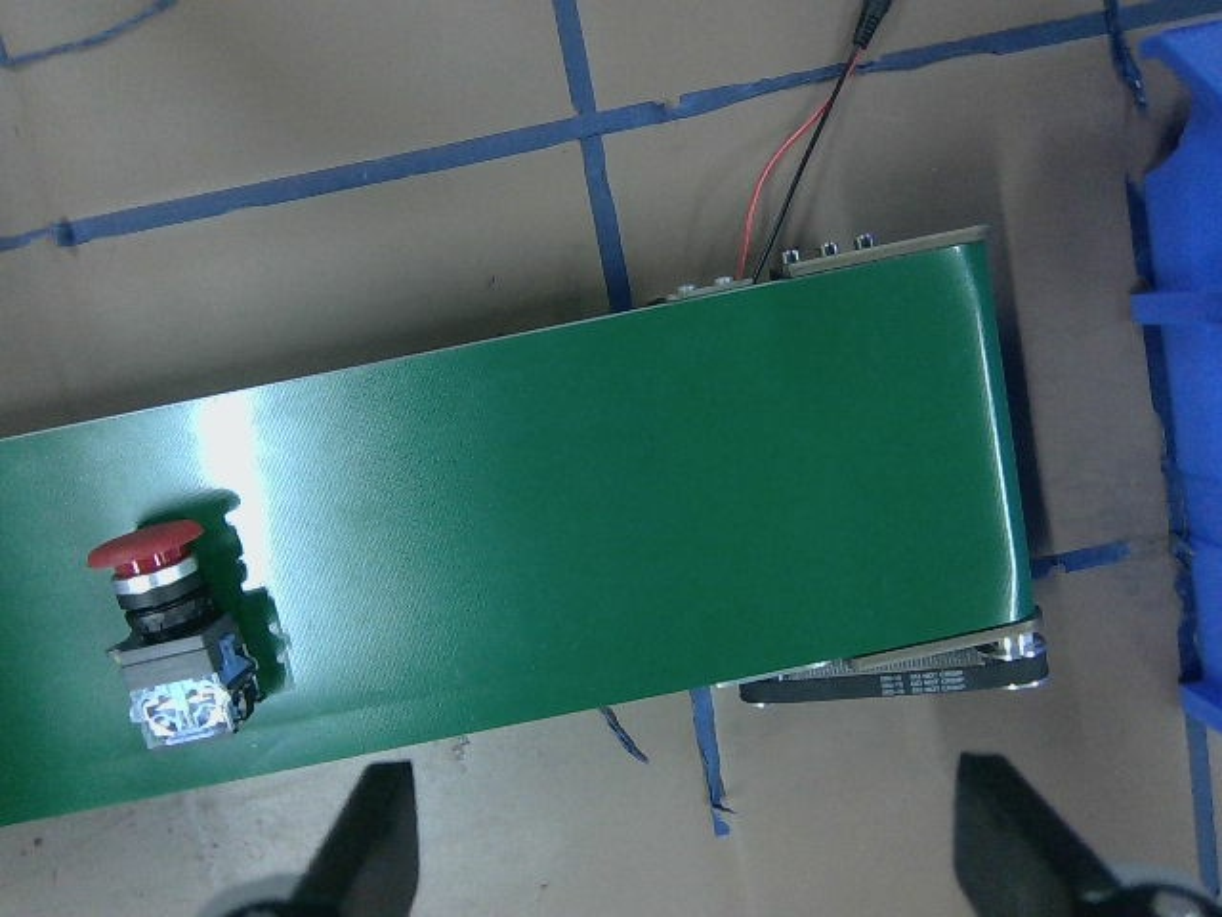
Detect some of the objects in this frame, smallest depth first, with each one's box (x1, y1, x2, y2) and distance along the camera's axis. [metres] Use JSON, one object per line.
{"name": "red emergency stop button", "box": [88, 520, 204, 579], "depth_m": 0.319}
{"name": "green conveyor belt", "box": [0, 243, 1033, 823], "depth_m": 0.339}

